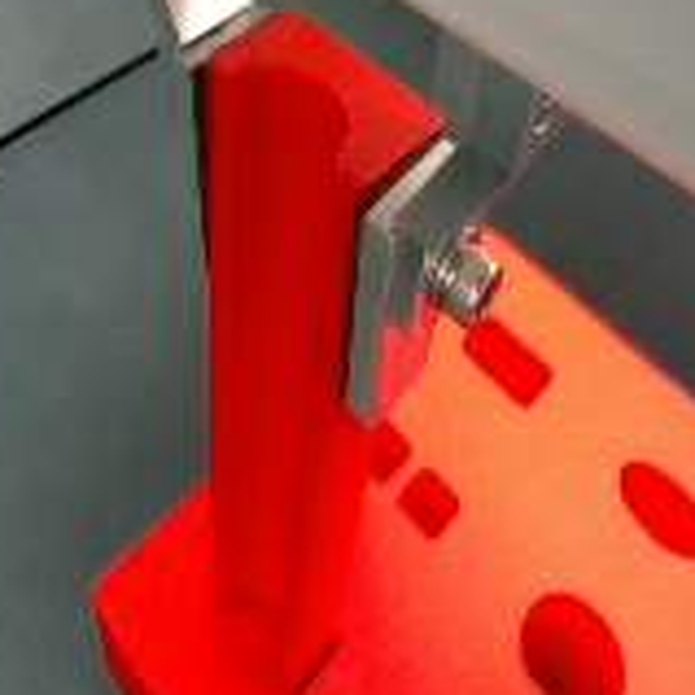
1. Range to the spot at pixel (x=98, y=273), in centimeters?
36.2 centimeters
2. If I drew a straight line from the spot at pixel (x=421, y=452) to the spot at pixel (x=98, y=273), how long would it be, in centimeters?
19.7 centimeters
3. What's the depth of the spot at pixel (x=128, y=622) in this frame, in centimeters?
21.5 centimeters
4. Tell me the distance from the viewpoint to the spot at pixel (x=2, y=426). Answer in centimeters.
30.3 centimeters
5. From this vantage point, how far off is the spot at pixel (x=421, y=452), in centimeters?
27.0 centimeters
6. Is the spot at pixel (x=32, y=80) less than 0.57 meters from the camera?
yes
